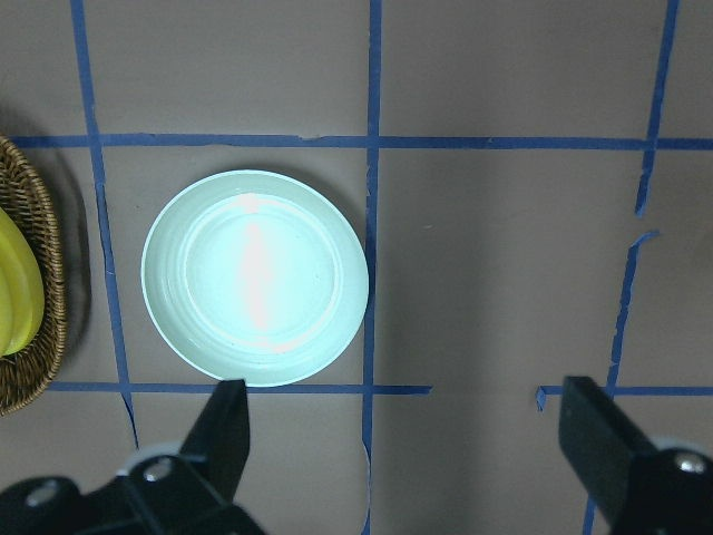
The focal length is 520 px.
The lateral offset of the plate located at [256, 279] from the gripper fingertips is 0.117m left.
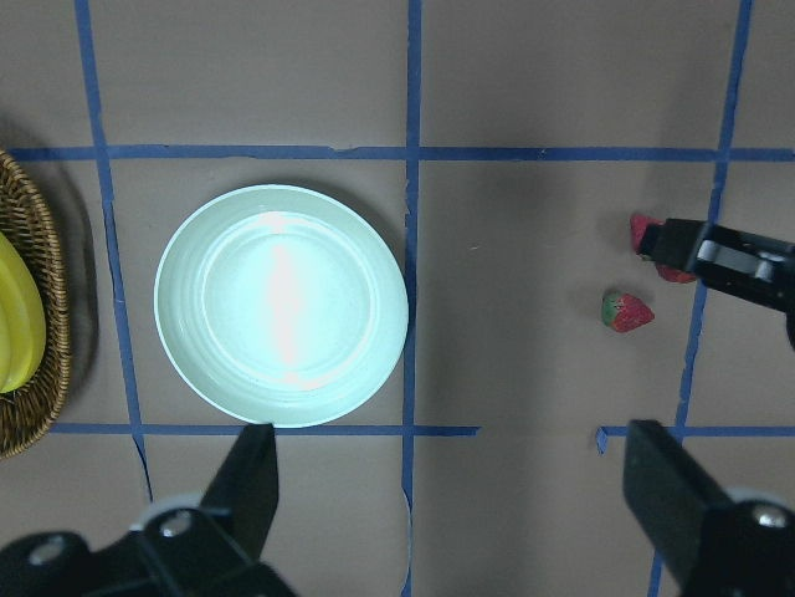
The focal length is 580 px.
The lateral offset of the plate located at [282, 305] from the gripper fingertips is 0.119m left.
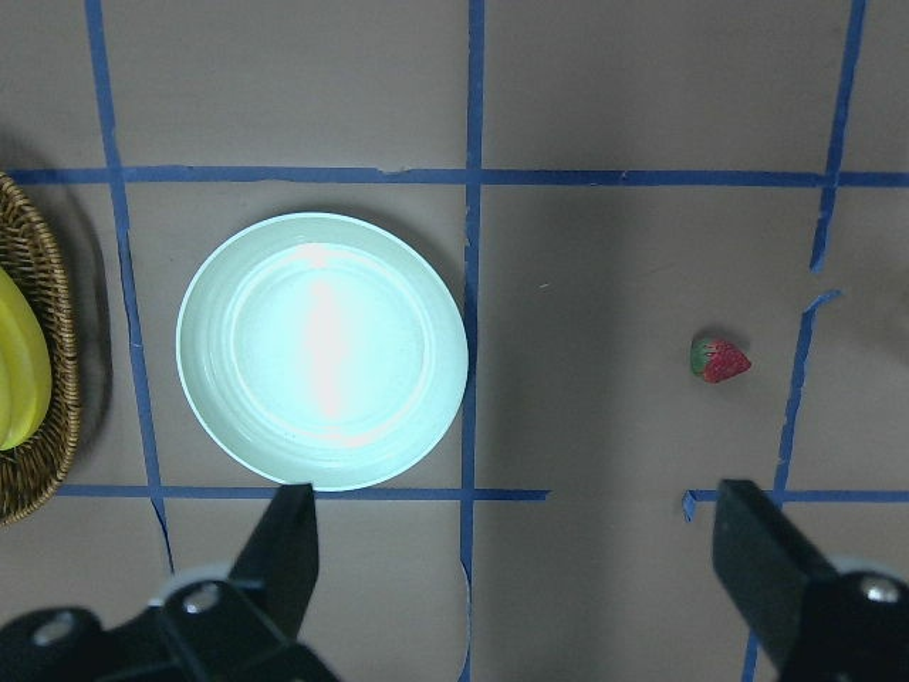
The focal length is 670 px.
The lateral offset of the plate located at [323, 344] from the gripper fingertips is 0.118m left.
